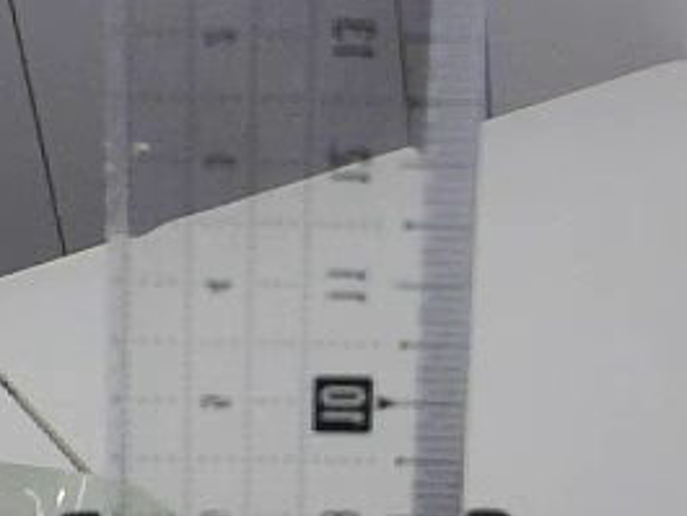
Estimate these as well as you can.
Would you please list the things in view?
A clear ruler, a white surface, a grey area, and some clear, shiny material

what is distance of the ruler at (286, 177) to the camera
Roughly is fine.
0.11m

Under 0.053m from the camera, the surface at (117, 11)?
no

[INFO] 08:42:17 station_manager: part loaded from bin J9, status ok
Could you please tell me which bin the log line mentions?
Bin J9

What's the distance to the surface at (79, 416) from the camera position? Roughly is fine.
0.57m

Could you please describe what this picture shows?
A close-up, slightly blurry view shows a clear ruler with black markings in front of a white surface and a grey area.

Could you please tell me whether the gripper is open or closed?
I can't tell from this photo, as too little of the gripper is visible.

